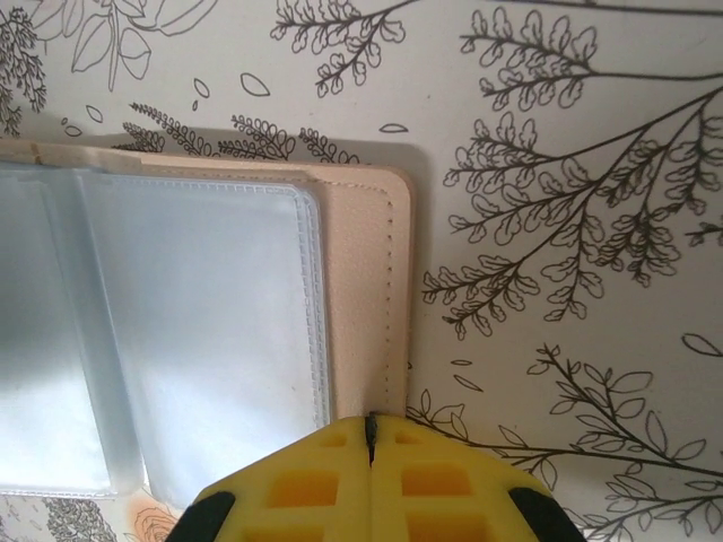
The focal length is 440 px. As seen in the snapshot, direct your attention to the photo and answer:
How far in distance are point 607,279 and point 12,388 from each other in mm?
166

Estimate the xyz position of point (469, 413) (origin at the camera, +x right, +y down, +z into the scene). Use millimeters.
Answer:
(20, 28, 86)

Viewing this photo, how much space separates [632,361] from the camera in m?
0.070

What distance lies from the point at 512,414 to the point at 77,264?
0.108 m

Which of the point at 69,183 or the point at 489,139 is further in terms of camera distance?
the point at 69,183

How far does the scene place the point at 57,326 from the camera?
121 mm

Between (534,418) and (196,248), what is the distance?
0.248 feet

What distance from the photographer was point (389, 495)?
2.47 inches

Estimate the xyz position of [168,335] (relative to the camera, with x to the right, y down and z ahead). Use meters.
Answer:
(-0.047, 0.016, 0.106)

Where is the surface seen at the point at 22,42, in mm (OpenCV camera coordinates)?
(-83, -56, 106)

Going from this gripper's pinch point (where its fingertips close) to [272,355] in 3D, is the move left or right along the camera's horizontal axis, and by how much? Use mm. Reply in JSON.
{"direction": "left", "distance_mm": 21}

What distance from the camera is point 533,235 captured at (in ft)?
0.231

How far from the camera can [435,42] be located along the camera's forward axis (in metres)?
0.068

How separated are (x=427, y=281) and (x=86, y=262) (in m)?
0.086

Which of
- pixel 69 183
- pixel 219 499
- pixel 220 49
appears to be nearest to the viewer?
pixel 219 499

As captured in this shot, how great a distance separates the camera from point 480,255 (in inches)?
2.96

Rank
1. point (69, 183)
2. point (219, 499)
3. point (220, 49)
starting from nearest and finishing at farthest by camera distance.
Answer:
point (219, 499), point (220, 49), point (69, 183)

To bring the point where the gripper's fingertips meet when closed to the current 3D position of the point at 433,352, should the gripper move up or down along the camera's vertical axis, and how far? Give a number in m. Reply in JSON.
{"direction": "up", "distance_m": 0.020}

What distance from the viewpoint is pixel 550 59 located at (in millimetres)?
62

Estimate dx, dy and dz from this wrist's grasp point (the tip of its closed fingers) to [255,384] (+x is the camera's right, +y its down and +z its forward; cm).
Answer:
(-2.6, -1.0, 0.7)

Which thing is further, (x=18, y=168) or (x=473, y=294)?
(x=18, y=168)

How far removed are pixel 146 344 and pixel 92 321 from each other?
0.019 metres

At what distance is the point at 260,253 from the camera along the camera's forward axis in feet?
0.291

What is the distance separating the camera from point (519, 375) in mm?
79

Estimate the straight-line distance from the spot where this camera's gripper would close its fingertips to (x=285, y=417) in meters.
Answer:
0.021

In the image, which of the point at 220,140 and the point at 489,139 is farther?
the point at 220,140

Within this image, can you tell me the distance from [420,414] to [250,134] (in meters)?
0.066
